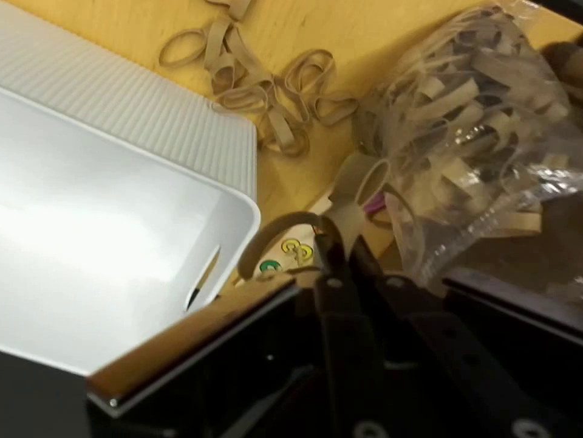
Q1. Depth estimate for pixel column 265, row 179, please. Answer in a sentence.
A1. The camera is separated from pixel column 265, row 179 by 49.8 cm.

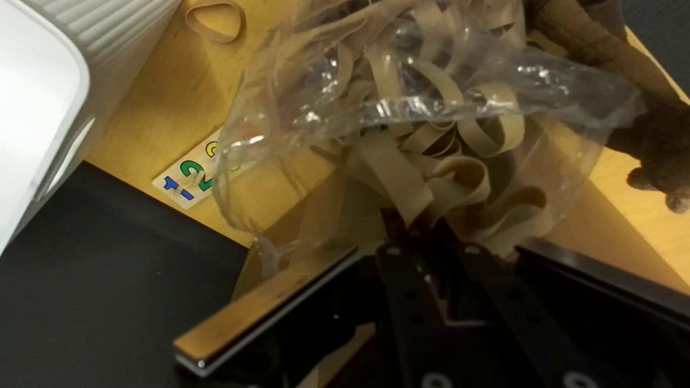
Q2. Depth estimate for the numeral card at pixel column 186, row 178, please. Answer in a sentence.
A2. The camera is separated from the numeral card at pixel column 186, row 178 by 45.2 cm.

